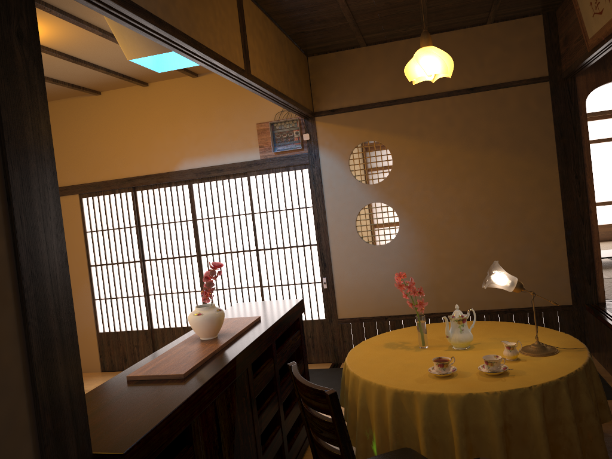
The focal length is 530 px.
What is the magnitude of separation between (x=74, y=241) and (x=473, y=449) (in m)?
4.92

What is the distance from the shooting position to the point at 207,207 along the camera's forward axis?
5.57 meters

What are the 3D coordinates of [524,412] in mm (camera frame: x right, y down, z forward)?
(981, 891, 2379)

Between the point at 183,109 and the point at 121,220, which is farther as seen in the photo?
the point at 121,220

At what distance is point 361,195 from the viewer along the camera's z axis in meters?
5.14

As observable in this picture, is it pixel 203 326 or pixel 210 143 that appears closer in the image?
pixel 203 326

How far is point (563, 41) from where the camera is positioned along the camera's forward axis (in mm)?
4525

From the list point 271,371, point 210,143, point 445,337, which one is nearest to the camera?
point 271,371

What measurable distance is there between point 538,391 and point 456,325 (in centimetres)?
69

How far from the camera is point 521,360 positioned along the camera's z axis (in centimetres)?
273

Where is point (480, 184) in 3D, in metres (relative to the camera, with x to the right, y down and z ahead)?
(1.60, -0.27, 4.87)

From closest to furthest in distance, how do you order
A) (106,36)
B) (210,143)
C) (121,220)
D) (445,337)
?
(445,337), (106,36), (210,143), (121,220)

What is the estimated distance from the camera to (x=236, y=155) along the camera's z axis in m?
5.41

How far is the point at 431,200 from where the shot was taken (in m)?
4.99

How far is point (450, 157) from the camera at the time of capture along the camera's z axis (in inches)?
194

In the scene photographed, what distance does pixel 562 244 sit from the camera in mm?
4739

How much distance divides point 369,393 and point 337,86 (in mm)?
3246

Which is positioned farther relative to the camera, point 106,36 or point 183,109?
point 183,109

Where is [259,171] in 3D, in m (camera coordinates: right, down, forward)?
(-0.47, -0.44, 5.38)

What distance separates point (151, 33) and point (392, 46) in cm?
315

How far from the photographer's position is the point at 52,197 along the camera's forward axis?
1.52 m

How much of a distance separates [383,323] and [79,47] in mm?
3620

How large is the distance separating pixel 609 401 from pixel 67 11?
14.9ft
